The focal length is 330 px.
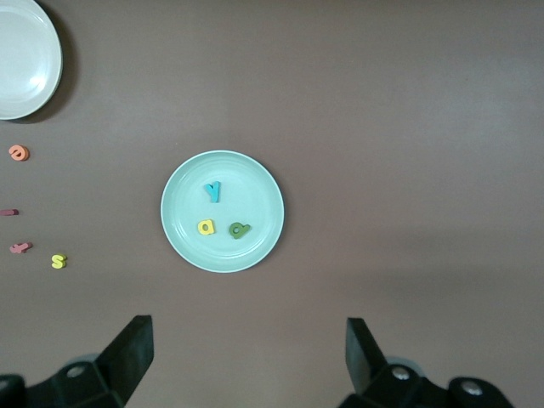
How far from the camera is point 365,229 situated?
54.9cm

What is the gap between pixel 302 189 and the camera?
54.4 cm

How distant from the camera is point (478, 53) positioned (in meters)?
0.507

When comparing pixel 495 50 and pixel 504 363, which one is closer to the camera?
pixel 495 50

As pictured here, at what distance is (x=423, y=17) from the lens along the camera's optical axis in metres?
0.502

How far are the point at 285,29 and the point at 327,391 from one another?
62.3cm

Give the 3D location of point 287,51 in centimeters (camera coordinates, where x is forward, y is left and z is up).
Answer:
(51.5, -2.1, 24.2)

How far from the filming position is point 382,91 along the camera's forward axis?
51.8 cm

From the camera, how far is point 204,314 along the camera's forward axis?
1.900ft

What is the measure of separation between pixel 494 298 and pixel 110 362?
2.068ft

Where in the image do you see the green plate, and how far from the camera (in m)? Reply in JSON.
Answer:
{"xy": [256, 182], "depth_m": 0.535}

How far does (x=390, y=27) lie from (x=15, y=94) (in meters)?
0.610

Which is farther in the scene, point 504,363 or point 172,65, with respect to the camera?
point 504,363

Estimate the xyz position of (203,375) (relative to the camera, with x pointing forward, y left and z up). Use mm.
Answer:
(595, 129, -310)

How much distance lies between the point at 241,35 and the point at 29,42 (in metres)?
0.339

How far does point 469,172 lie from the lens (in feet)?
1.742

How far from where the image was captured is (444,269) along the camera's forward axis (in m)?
0.554
